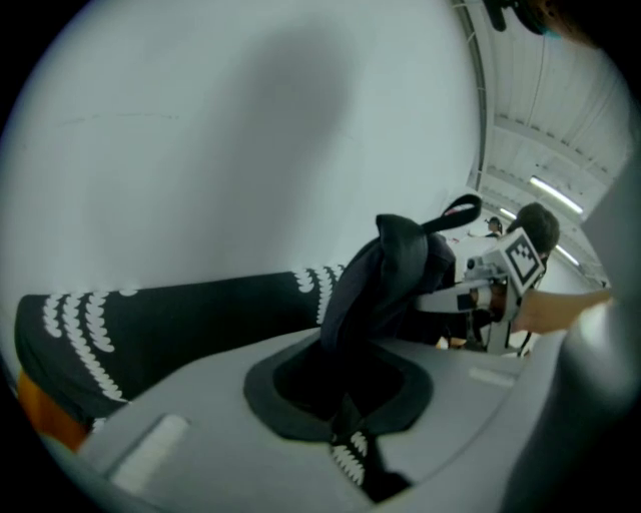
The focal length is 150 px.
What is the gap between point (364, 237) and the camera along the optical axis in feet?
1.852

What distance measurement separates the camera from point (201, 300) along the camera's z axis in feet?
0.871

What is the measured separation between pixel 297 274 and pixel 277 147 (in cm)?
33.1

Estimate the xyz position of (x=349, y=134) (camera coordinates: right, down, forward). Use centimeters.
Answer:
(6.3, -31.0, 32.3)

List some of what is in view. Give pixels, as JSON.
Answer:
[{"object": "fabric", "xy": [386, 277]}]

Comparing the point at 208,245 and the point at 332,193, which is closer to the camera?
the point at 208,245

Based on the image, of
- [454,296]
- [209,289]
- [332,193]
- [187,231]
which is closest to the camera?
[454,296]

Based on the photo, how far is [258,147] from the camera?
23.0 centimetres

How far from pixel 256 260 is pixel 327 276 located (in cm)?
25.0

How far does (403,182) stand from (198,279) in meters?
0.755

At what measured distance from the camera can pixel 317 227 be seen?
16.35 inches

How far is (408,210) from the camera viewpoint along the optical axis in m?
0.681

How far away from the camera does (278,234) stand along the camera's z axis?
1.154 feet

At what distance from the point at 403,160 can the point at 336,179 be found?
346mm

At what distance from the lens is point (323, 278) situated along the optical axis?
506 millimetres

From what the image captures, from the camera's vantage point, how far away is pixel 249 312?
332 millimetres

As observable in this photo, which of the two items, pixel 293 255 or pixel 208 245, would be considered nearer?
pixel 208 245

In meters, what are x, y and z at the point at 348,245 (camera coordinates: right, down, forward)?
(0.083, -0.035, 0.525)
